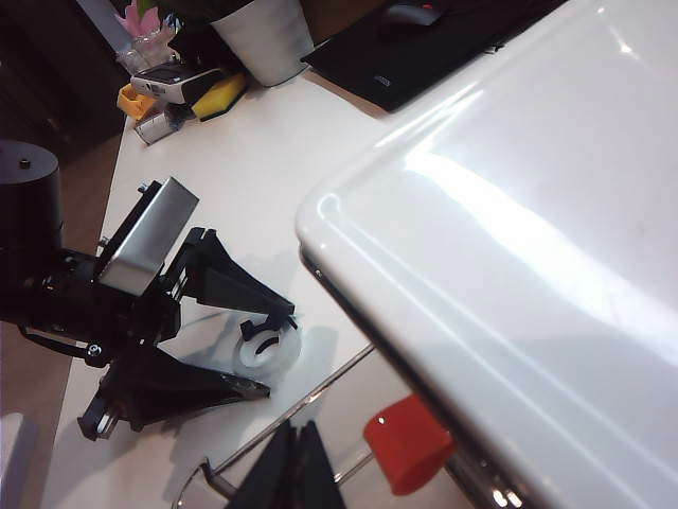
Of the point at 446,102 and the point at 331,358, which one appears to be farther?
the point at 331,358

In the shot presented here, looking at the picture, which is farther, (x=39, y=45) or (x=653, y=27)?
(x=39, y=45)

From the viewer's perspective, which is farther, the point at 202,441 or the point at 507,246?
the point at 202,441

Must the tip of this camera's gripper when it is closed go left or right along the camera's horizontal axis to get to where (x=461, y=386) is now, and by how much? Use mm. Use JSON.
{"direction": "right", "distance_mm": 27}

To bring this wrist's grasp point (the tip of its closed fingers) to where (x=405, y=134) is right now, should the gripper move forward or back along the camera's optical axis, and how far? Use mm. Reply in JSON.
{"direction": "forward", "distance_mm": 44}

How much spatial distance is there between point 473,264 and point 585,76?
0.064m

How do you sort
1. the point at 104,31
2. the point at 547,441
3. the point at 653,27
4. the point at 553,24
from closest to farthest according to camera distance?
1. the point at 547,441
2. the point at 653,27
3. the point at 553,24
4. the point at 104,31

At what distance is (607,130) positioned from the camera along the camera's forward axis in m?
0.101

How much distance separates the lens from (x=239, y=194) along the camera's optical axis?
582mm

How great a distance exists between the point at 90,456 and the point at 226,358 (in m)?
0.120

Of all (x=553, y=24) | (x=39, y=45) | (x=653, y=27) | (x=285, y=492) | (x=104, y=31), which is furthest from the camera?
(x=39, y=45)

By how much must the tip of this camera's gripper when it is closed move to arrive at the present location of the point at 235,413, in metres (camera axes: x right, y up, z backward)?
(-0.064, -0.069, -0.225)

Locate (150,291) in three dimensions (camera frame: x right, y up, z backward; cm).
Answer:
(-12.7, -2.5, -31.5)

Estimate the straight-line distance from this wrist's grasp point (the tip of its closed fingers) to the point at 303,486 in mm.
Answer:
17

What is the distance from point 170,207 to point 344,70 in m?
0.472

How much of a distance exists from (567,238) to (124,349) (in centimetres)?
27.4

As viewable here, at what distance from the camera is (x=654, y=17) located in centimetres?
12.4

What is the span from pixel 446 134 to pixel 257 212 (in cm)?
41.3

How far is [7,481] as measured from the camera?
15.50 inches

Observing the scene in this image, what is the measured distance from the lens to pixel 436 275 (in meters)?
0.093

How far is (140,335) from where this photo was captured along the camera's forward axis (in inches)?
11.78

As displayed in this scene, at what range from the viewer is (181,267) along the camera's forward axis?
0.331 m

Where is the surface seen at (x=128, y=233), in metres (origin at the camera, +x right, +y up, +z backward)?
(-0.112, 0.010, -0.249)

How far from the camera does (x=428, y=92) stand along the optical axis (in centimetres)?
55.0

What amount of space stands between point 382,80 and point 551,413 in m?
0.559

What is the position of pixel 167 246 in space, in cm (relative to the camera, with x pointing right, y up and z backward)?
(-9.7, 0.4, -26.5)

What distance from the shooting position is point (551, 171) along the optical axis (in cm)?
10.0
